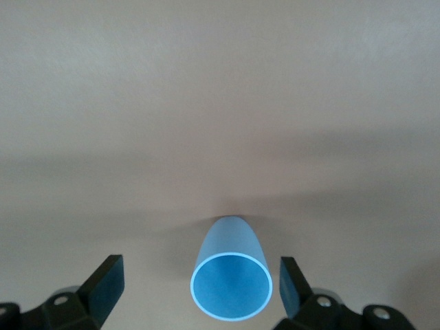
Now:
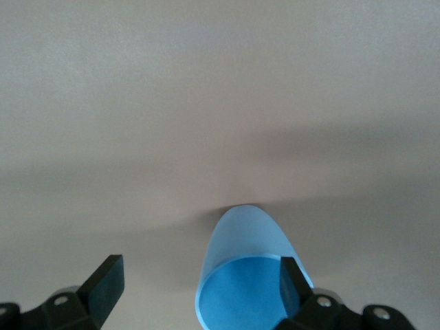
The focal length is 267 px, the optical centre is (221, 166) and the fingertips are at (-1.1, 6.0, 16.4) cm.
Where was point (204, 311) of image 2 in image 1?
[197, 295]
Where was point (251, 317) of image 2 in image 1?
[232, 303]
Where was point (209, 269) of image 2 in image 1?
[201, 261]
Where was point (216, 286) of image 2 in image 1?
[206, 275]
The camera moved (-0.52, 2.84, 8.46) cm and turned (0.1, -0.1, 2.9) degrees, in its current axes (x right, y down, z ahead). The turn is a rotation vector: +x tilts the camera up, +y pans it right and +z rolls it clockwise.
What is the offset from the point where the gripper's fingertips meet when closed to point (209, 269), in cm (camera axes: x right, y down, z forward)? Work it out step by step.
Match in image 1: (201, 261)
Lens distortion: small
Corrected for the turn = (201, 261) rotated by (-0.1, 0.1, -2.9) degrees = (206, 262)
Shift in y = 262 - 269 = -7 px, too small to triangulate
Estimated depth: about 17.2 cm
Right of the camera = (x - centre x) * depth / focal length = (209 - 221) * 17.2 / 267 = -0.8 cm
Down from the camera = (y - centre y) * depth / focal length = (269 - 166) * 17.2 / 267 = 6.6 cm
Offset = (right, down, depth) - fingertips = (-0.8, 6.6, 17.2) - (-1.1, 6.0, 16.4) = (0.3, 0.6, 0.8) cm
Would closing now pinch that exact spot? maybe
